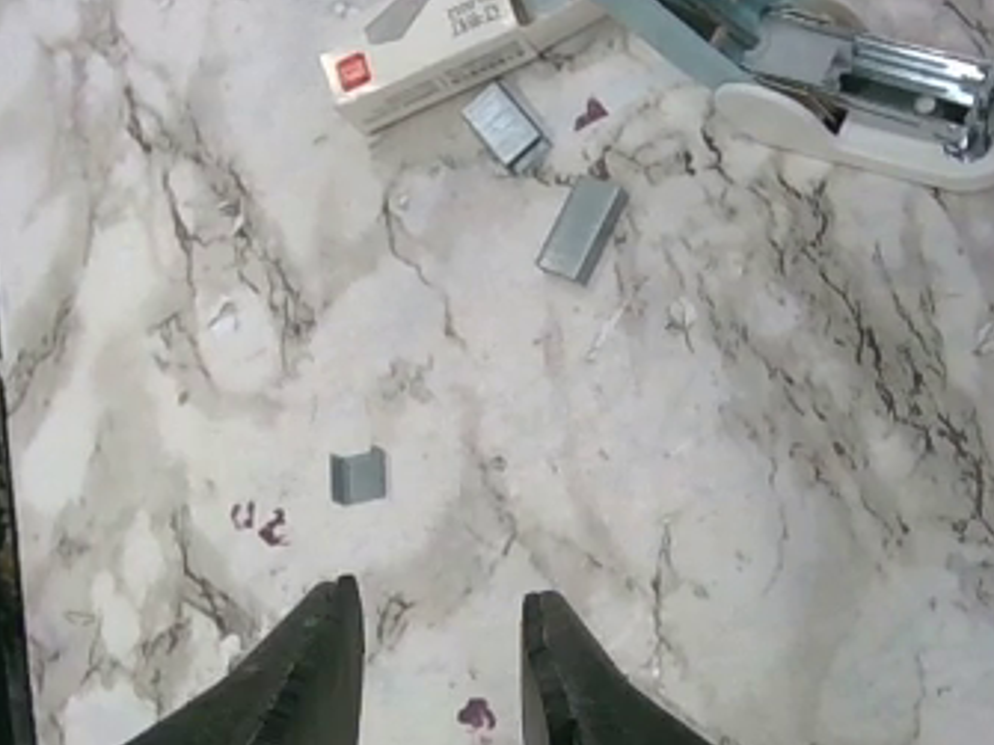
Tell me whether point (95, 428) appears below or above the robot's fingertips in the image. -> Above.
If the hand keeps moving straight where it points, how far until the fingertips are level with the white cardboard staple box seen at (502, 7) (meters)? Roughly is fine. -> About 0.20 m.
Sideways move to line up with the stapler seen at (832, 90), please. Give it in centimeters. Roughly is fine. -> 8 cm right.
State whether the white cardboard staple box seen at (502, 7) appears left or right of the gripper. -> Right.
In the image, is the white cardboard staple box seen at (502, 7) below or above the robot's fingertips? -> Above.
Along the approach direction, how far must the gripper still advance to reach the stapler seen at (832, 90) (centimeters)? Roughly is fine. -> About 14 cm.
